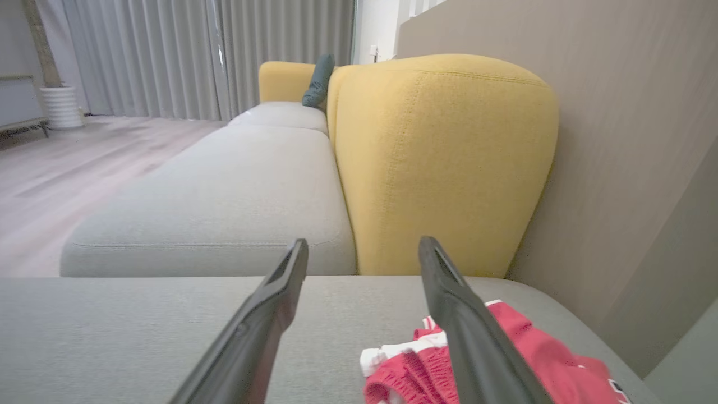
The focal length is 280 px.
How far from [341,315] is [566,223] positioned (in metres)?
0.408

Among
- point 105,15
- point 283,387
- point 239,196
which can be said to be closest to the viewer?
point 283,387

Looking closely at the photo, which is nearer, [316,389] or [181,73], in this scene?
[316,389]

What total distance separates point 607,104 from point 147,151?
102.03 inches

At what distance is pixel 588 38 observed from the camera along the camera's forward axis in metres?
0.416

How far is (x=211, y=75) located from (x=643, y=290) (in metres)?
3.880

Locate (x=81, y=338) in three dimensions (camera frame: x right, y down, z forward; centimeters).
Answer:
(-28.0, 11.5, 26.4)

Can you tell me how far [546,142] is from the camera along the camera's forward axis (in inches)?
16.98

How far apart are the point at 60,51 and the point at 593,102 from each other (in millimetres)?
4302

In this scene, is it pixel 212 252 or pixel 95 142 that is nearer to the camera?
pixel 212 252

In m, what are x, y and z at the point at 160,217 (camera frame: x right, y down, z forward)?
(-0.390, -0.014, 0.534)

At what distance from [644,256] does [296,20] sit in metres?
3.645

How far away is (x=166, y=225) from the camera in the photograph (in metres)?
0.517

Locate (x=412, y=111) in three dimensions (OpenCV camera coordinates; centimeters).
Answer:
(7.9, -16.7, 40.8)

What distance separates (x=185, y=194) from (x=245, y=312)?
2.111 feet

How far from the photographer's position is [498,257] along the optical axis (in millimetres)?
531

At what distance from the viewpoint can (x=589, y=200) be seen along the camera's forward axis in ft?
1.378

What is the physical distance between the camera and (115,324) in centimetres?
28.6

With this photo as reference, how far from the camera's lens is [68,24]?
2648 mm

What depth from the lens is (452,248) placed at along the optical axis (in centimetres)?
49.7

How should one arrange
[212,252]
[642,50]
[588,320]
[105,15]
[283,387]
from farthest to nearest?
[105,15] > [212,252] > [588,320] > [642,50] > [283,387]

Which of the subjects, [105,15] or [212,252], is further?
[105,15]

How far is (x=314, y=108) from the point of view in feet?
7.156
